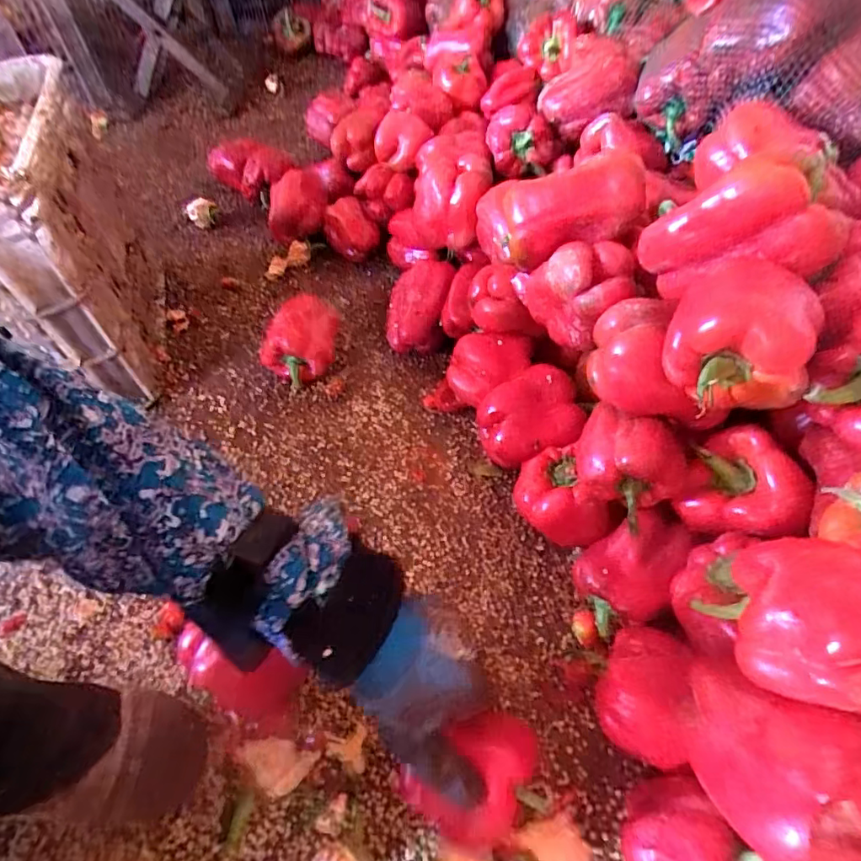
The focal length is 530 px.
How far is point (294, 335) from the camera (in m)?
0.64
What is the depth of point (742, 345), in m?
0.31
